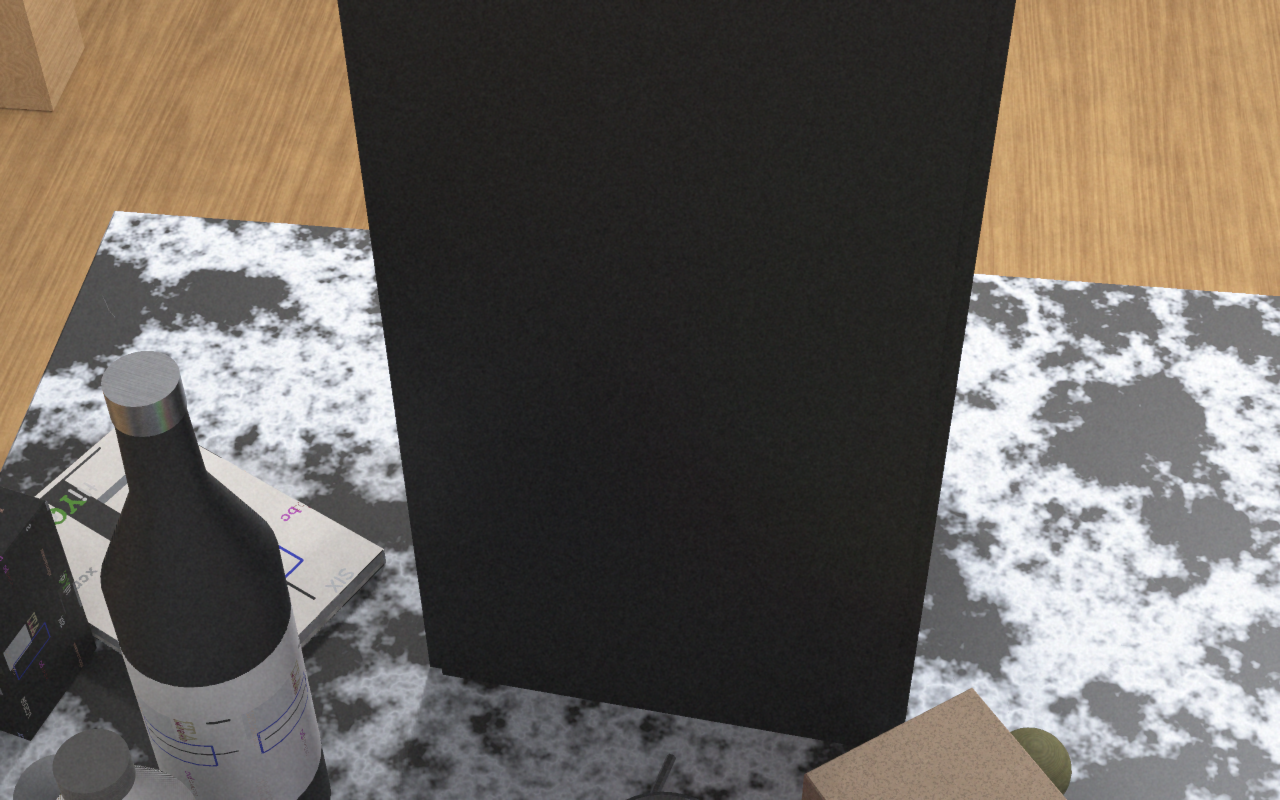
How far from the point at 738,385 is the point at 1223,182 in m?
1.799

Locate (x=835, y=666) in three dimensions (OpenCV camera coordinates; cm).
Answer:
(9.4, 12.8, 98.2)

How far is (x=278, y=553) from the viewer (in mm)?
874

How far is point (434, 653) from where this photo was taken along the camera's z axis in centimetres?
105.2

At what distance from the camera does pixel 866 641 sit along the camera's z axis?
0.963m

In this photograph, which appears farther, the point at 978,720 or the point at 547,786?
the point at 547,786

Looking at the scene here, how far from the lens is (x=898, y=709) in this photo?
3.289ft

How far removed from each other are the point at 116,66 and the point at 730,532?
6.431ft

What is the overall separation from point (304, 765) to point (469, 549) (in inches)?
4.98

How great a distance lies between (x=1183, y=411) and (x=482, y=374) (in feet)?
1.592

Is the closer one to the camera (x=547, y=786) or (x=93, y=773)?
(x=93, y=773)

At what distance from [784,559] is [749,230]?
7.82 inches

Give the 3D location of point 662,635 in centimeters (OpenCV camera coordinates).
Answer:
(1.1, 11.5, 99.3)

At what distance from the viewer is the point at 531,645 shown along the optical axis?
102.3cm

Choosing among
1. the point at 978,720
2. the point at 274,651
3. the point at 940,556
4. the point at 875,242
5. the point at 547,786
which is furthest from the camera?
the point at 940,556

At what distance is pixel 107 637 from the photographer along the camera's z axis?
1.070m

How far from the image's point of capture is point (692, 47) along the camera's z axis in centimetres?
73.3

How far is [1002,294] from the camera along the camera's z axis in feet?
4.100

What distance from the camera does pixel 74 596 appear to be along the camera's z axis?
1.034 m

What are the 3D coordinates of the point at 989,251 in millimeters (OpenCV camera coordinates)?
(414, -176, 2421)

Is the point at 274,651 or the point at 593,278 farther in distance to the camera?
the point at 274,651

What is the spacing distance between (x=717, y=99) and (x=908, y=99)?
0.230 ft

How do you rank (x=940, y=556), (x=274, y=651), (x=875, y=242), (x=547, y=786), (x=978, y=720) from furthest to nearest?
(x=940, y=556) > (x=547, y=786) > (x=978, y=720) > (x=274, y=651) > (x=875, y=242)
